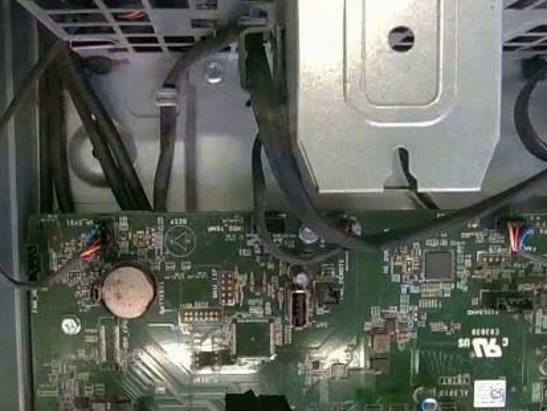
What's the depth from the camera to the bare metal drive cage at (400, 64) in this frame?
12.6 cm
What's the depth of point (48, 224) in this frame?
20.1 cm
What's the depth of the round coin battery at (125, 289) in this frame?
19.8 cm
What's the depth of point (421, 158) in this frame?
12.8 cm
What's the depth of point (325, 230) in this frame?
15.6 cm
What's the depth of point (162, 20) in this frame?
16.4 cm
